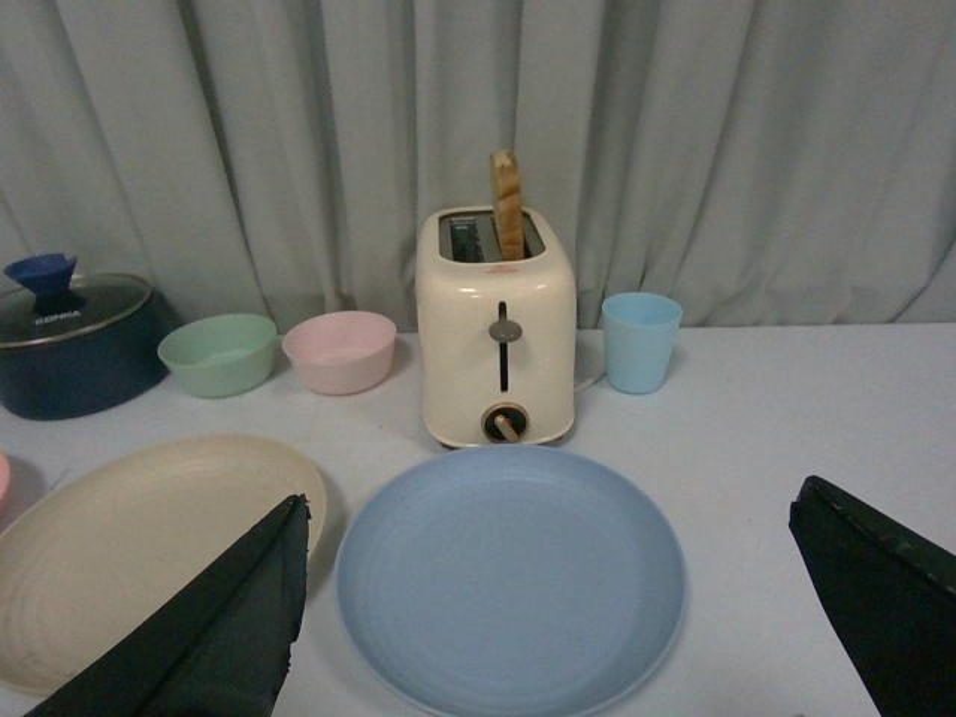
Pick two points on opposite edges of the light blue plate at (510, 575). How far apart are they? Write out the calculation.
Actual span ≈ 21.8 cm
Edge pixels: (336, 581), (684, 581)
Apparent span = 684 - 336 = 348 px
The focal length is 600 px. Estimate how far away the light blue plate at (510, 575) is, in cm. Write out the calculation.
Depth = focal length · actual span / apparent span = 600 · 21.8 / 348 = 37.6 cm
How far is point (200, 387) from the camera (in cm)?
58.9
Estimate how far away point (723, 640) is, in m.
0.356
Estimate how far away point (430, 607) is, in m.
0.376
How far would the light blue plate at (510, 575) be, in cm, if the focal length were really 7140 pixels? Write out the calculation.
Depth = focal length · actual span / apparent span = 7140 · 21.8 / 348 = 447.3 cm
